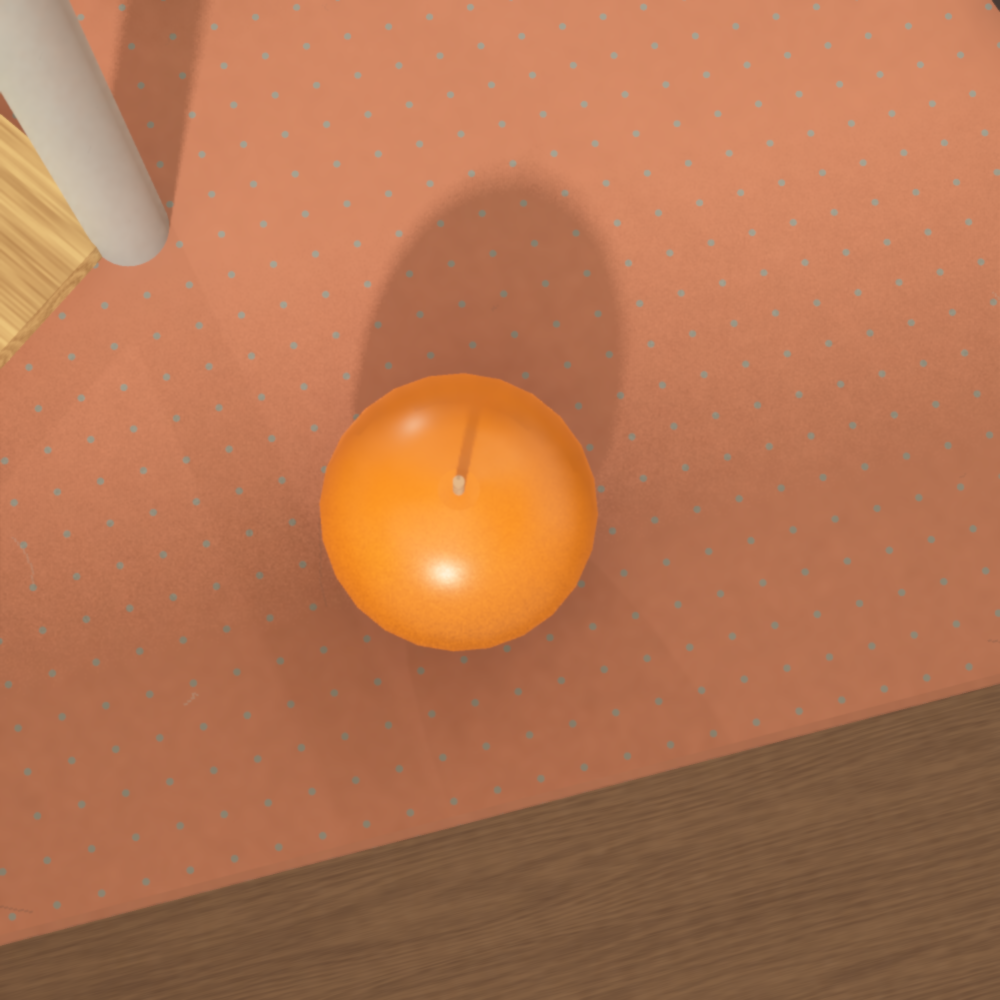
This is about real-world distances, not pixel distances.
The vector from the spot at pixel (634, 227) to the spot at pixel (396, 490) has a length of 11.2 centimetres.
The distance from the camera to the spot at pixel (396, 490) is 45.1 centimetres.
Between the spot at pixel (837, 42) and the spot at pixel (917, 746), the one closer to the camera is the spot at pixel (837, 42).
